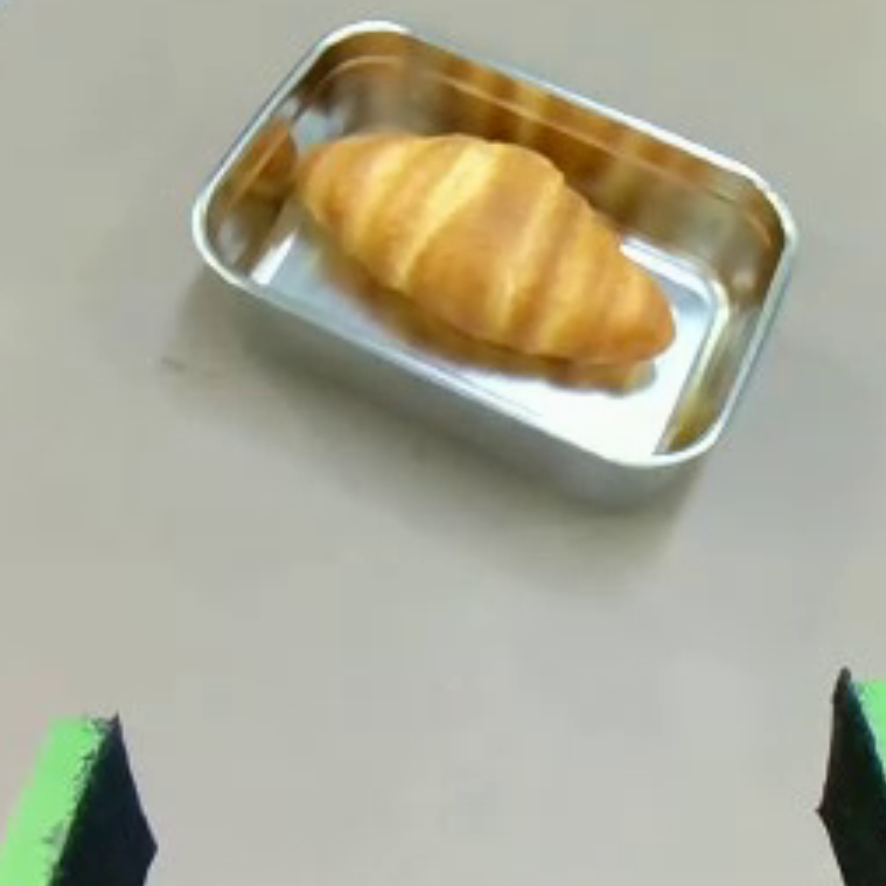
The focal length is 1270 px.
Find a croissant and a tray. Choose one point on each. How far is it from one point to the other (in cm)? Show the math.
Croissant: at (467, 225), depth ~ 42.9 cm
Tray: at (702, 218), depth ~ 45.2 cm
Offset in the image plane ~ 8.5 cm
Depth offset = 45.2 - 42.9 = 2.3 cm
Distance = sqrt(offset in the image plane**2 + depth offset**2) = sqrt(8.5**2 + 2.3**2) = 8.8 cm
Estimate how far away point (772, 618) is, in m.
0.412
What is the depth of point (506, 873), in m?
0.363
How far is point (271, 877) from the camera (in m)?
0.355
